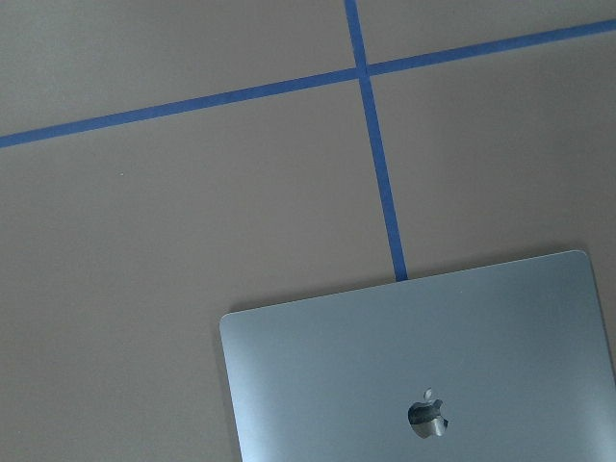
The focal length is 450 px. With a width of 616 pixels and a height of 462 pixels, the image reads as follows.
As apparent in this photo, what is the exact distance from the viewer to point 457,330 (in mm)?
364

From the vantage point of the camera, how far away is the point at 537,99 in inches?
14.74

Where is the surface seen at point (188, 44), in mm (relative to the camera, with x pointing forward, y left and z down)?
(389, 105, -164)

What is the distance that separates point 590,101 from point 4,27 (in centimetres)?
51.4

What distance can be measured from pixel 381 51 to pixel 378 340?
243 mm

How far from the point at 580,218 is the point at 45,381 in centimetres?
47.0

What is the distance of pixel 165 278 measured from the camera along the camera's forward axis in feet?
1.250

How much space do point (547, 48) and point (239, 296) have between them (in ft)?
1.094

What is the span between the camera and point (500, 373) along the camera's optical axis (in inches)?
14.24

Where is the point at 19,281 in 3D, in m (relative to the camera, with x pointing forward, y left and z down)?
(0.387, 0.250, 0.042)

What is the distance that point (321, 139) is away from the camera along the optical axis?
1.249ft

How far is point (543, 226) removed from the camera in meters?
0.369

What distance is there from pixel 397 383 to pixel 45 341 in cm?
30.0

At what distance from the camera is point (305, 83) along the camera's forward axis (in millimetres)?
383

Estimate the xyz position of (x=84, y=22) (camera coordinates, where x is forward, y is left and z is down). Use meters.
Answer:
(0.394, 0.198, -0.187)

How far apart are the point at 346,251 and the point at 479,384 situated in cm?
15.2

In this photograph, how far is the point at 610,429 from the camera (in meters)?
0.356

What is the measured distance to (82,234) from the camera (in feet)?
1.266
